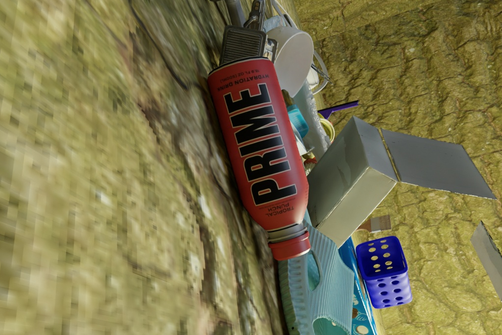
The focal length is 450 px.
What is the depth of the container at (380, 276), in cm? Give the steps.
Edge pixels: (375, 239), (393, 306)
True size: about 13.3 cm
Size in the image = sqrt((393 - 375)^2 + (306 - 239)^2) = 69 px
Distance = focal length * true size / size in the image = 450 * 13.3 / 69 = 86.7 cm
